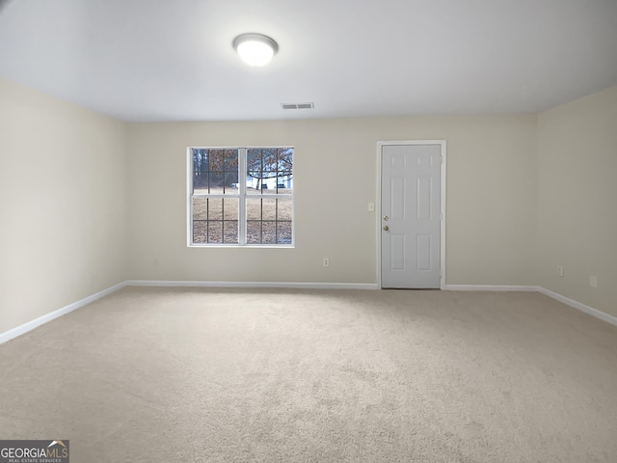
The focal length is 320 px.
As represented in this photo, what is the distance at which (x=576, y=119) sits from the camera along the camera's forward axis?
3.68m

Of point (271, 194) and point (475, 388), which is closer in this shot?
point (475, 388)

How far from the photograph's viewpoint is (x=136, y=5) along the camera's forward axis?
190 centimetres

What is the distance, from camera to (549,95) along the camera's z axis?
11.5ft

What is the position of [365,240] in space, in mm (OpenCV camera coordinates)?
(811, 130, 4496)

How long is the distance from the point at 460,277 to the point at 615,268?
158 cm

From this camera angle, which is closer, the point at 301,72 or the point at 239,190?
the point at 301,72

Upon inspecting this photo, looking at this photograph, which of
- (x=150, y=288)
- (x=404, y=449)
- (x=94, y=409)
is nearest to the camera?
(x=404, y=449)

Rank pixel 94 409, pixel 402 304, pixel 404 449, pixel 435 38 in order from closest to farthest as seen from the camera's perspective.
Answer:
pixel 404 449, pixel 94 409, pixel 435 38, pixel 402 304

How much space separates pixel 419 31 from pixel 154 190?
3983 millimetres

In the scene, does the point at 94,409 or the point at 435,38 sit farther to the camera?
the point at 435,38

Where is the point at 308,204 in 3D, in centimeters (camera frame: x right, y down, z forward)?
(1, -38, 454)

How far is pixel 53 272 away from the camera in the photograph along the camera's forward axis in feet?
11.3

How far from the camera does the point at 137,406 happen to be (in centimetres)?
186

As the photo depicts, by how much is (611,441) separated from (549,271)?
3044 mm

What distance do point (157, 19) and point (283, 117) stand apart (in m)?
2.41

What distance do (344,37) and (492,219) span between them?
330cm

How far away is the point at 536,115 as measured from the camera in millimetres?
4246

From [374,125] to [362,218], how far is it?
4.25 ft

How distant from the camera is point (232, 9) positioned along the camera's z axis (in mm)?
1932

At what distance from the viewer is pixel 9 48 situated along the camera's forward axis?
2.37 m

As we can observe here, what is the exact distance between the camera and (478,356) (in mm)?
2500

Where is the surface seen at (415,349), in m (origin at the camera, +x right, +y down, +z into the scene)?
(0.88, 0.98, 2.63)
